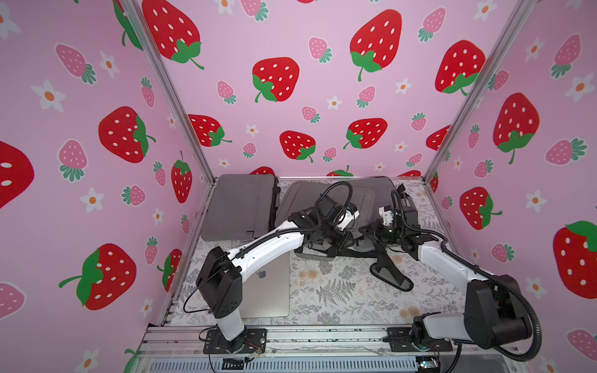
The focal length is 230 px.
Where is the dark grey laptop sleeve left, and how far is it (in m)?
(238, 200), 1.124 m
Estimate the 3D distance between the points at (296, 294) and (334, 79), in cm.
84.1
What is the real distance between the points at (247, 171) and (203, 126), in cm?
31.0
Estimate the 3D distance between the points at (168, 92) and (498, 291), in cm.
117.9
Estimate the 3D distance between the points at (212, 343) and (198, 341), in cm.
4.5
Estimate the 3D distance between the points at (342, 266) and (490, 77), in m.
0.908
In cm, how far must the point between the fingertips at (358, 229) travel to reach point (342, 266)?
17.4
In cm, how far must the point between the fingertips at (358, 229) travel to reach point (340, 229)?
19.5
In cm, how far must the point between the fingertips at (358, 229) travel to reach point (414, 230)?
22.2
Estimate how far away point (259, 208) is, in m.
1.102
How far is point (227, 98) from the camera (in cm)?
93.8
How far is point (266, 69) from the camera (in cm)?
85.4
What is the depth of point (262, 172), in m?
1.250
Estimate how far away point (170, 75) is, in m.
0.859
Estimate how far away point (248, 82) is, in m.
0.887
